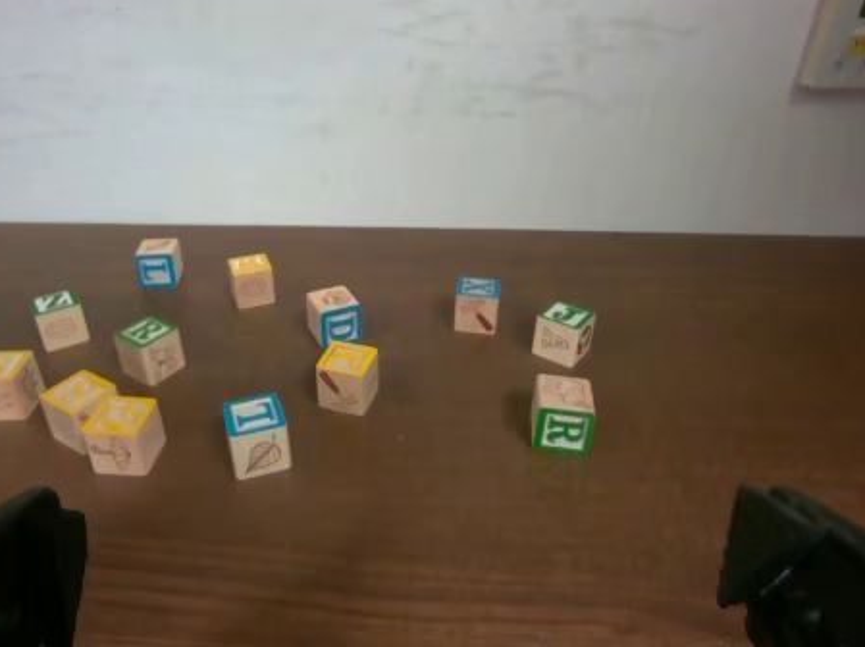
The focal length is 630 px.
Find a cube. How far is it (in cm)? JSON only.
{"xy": [255, 422], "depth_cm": 32.7}
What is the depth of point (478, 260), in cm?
56.2
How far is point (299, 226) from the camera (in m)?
0.64
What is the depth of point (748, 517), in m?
0.09
